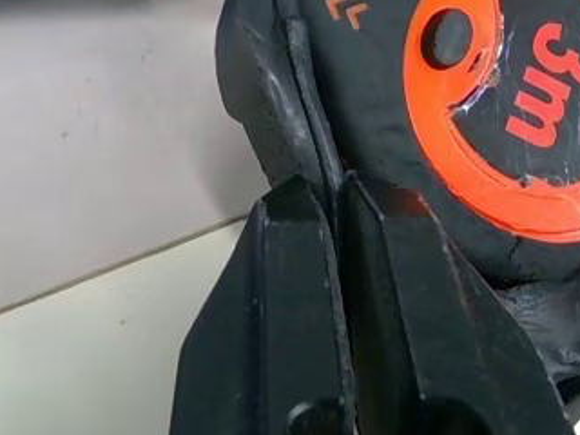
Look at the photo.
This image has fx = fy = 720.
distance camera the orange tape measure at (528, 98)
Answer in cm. 10.4
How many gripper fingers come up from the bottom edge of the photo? Two fingers
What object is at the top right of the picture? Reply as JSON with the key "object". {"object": "tape measure"}
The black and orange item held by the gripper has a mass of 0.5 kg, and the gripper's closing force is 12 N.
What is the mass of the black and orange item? The black and orange item has a mass of 0.5 kg.
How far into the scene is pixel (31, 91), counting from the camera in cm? 19.5
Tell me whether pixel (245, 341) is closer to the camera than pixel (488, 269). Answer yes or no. Yes
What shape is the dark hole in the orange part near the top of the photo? The hole is round.
